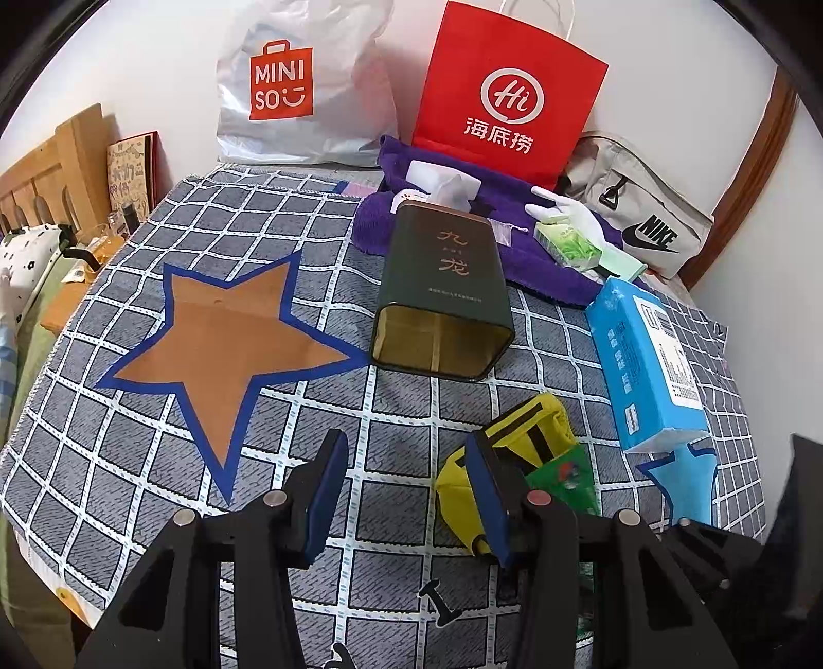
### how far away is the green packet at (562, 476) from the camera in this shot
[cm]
It's 15.1 centimeters away.

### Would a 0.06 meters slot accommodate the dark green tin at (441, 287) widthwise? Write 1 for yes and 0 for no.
0

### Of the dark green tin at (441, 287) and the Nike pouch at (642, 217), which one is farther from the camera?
My answer is the Nike pouch.

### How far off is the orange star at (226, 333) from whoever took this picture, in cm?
Roughly 19.5 centimeters.

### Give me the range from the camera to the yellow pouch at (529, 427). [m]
The yellow pouch at (529, 427) sits about 0.185 meters away.

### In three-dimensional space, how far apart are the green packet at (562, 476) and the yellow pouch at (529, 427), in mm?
Estimated: 41 millimeters.

